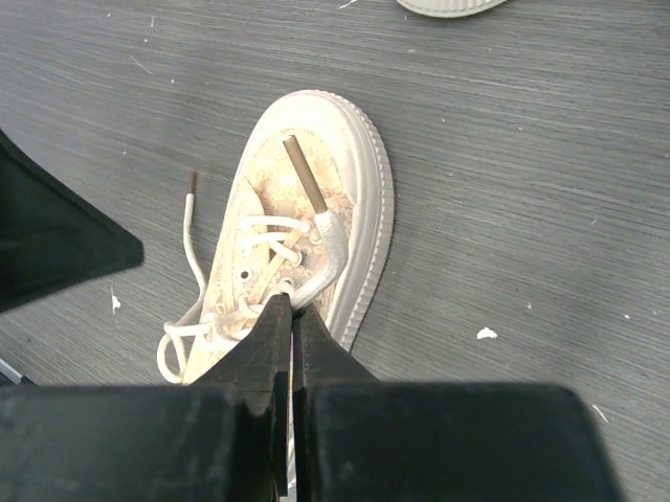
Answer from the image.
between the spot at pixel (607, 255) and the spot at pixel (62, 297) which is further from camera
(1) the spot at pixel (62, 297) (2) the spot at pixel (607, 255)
(1) the spot at pixel (62, 297)
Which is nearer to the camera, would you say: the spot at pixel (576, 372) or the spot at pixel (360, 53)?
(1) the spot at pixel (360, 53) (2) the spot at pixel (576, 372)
(2) the spot at pixel (576, 372)
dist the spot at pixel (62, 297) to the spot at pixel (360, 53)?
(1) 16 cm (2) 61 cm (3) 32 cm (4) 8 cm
(3) 32 cm
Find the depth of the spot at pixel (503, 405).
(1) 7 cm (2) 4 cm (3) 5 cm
(2) 4 cm
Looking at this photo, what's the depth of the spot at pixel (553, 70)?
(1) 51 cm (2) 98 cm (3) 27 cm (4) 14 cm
(3) 27 cm
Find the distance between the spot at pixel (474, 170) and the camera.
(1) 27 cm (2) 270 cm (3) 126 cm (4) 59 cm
(1) 27 cm
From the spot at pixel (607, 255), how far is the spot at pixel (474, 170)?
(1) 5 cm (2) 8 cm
(2) 8 cm
